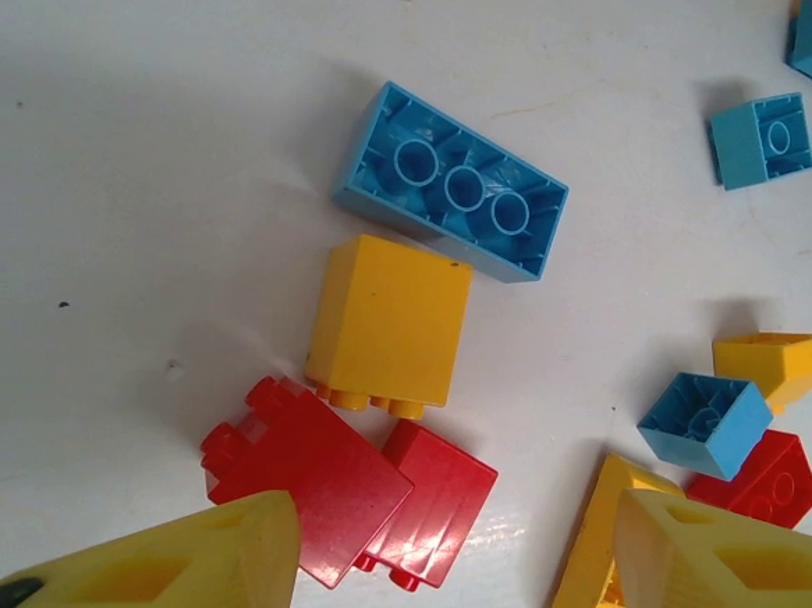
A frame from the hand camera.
Suppose the picture is reflected across a vertical line. Would the small red lego at 775,490 then sit to the right or left of the yellow brick at 394,298?
Left.
Scanning the photo from right to left, which object comes up first: the long blue brick at 419,173 or the small red lego at 775,490?
The small red lego.
